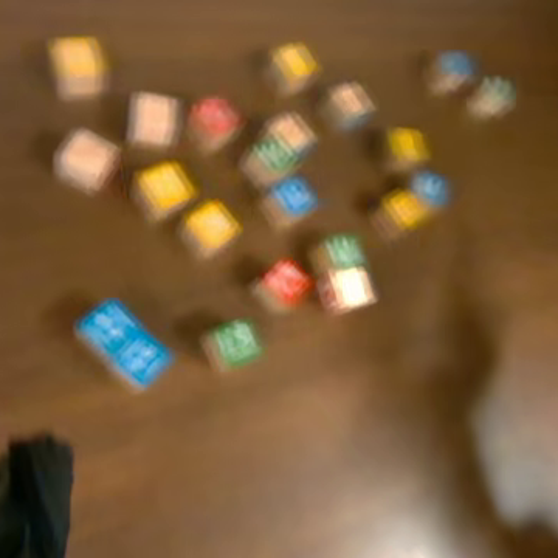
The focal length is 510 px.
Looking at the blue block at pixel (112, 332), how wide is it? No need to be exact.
3 cm
